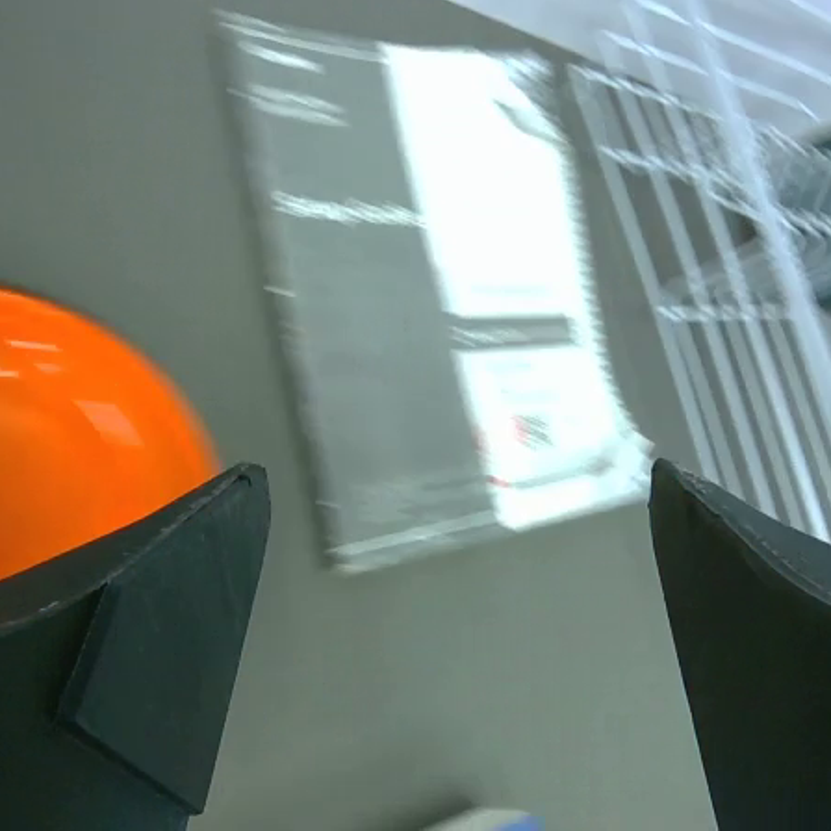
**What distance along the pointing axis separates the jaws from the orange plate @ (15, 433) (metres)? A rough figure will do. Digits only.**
0.05

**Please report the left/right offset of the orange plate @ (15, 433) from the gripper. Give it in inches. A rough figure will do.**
left by 5

